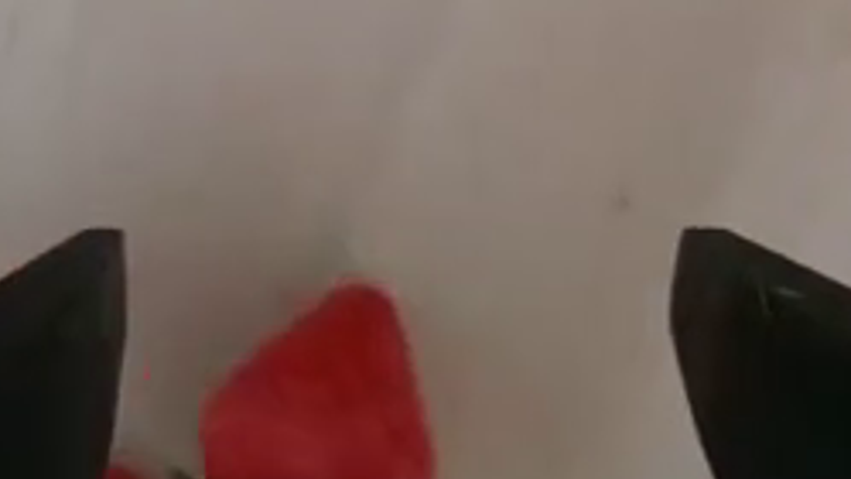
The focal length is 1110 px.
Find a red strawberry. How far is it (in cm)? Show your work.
Position in the image: (316, 443)
Opposite edges: (210, 403), (418, 403)
Size in pixels = 418 - 210 = 208 px
Physical size ≈ 2.7 cm
Distance = focal length * physical size / size in pixels = 1110 * 2.7 / 208 = 14.4 cm
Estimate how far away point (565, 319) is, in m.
0.17
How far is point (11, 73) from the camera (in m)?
0.16
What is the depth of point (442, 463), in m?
0.16
